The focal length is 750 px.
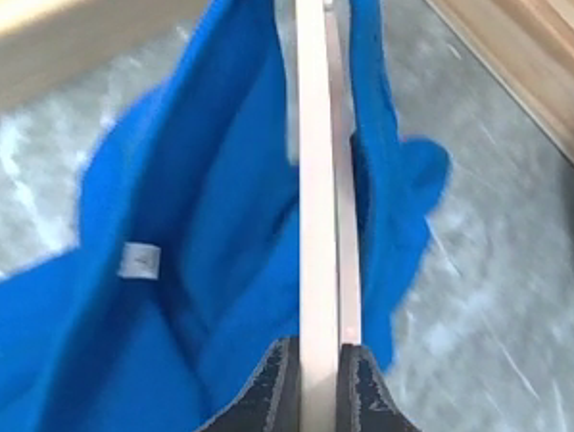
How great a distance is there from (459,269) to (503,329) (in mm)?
37

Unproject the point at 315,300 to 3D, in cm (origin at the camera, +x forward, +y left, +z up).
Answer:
(13.4, -0.5, -1.5)

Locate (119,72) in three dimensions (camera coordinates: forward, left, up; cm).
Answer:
(38.6, 8.1, 7.0)

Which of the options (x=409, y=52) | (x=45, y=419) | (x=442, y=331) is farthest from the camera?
(x=409, y=52)

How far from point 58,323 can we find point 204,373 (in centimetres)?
6.9

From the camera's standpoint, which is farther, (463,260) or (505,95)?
(505,95)

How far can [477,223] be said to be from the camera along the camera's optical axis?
15.51 inches

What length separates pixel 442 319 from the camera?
1.175 ft

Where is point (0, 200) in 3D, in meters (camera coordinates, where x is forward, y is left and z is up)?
(0.335, 0.122, 0.006)

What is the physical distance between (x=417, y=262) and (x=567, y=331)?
93 millimetres

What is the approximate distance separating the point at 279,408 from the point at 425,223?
0.27 m

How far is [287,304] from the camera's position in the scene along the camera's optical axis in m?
0.29

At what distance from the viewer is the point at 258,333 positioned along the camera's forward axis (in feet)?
0.93

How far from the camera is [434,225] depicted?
386 mm

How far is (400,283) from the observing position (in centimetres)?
34.3

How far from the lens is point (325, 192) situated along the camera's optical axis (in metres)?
0.14

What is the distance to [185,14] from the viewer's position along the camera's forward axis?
15.96 inches

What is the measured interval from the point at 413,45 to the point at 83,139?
0.666ft

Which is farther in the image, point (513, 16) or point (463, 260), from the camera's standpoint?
point (513, 16)

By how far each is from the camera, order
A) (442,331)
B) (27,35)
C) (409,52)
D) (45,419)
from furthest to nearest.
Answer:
(409,52) → (442,331) → (27,35) → (45,419)

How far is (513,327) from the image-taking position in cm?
36.6

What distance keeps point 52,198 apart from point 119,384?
11.0 cm

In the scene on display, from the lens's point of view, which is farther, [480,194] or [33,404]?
[480,194]
